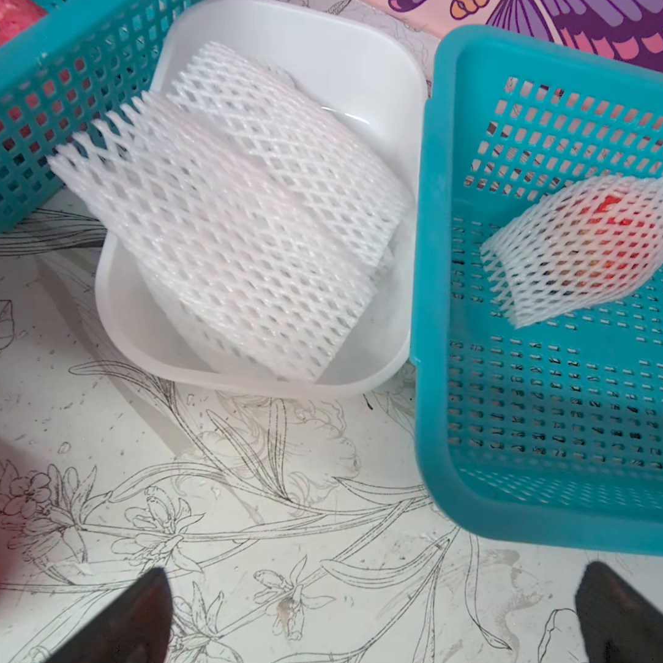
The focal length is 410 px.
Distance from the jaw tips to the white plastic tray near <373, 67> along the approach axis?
0.287 meters
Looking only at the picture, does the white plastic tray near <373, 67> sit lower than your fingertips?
no
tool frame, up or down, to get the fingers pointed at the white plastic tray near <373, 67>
up
